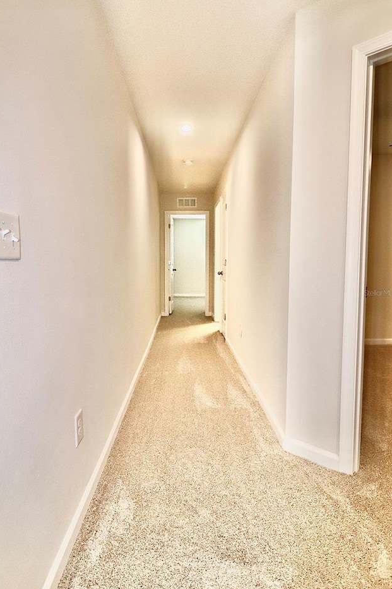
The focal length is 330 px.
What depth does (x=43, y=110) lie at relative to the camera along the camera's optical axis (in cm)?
105

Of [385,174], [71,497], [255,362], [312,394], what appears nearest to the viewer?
[71,497]

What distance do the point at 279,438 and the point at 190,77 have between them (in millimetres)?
2491

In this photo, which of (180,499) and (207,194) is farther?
(207,194)

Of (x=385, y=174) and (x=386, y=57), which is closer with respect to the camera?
(x=386, y=57)

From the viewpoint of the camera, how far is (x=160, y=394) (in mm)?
2669

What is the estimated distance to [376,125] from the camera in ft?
9.52

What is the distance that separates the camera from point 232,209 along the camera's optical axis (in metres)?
3.87

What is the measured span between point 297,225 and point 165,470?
1.45 m

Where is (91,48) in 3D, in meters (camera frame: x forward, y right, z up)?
(1.56, -0.49, 1.16)

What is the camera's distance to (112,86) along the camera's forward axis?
6.50ft

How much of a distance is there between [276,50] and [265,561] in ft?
8.63

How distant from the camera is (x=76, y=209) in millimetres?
1364

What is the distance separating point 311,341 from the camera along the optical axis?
177cm

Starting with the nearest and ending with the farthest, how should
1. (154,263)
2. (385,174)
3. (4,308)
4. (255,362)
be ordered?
(4,308) < (255,362) < (385,174) < (154,263)

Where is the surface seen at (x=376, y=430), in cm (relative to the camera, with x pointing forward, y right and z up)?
(210, 114, -85)

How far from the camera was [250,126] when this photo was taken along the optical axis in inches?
113

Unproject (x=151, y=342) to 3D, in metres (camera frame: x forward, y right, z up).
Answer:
(4.23, -0.56, -0.60)

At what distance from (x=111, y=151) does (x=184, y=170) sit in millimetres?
2934

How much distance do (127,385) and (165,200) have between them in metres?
4.28

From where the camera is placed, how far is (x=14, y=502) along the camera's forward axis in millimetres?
867

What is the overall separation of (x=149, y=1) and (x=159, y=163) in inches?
113
